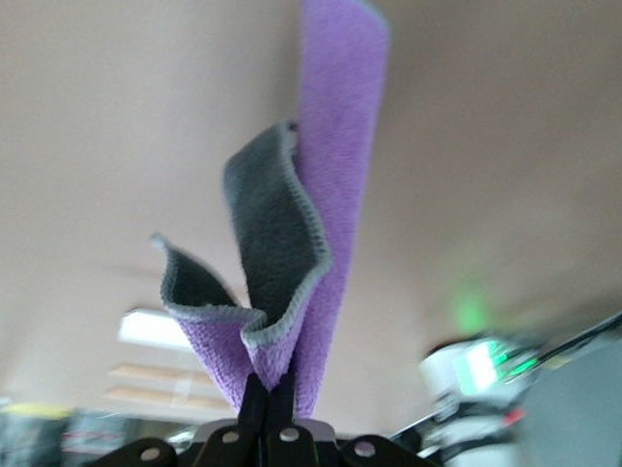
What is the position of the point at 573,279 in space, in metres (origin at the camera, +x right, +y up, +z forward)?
(0.432, -0.076, 0.757)

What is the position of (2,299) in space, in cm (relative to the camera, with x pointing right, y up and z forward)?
(-52.8, -11.3, 76.7)

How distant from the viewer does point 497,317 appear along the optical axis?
2.795 feet

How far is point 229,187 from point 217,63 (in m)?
0.29

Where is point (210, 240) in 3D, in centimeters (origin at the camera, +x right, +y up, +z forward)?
(-14.4, -1.0, 65.1)

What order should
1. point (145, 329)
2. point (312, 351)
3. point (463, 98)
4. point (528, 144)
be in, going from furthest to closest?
point (145, 329), point (528, 144), point (463, 98), point (312, 351)

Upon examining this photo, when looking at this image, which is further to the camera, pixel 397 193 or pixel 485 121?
pixel 397 193

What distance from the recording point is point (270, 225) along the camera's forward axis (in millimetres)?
173

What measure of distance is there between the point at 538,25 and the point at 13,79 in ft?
1.67

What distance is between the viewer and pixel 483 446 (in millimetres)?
816

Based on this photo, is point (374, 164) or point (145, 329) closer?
point (374, 164)

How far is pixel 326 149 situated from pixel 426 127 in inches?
13.85

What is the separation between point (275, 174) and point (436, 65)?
340 millimetres

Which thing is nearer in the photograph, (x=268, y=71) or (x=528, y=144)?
(x=268, y=71)

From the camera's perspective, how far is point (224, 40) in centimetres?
42.3

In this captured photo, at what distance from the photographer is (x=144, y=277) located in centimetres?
72.0

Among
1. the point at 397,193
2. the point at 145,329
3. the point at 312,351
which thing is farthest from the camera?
the point at 145,329

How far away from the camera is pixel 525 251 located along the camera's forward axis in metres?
0.69

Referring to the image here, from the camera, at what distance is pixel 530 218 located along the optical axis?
63.6 cm

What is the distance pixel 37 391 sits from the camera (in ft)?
3.65

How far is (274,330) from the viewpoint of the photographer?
146mm

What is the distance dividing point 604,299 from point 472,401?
298mm

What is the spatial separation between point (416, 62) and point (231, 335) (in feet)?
1.26
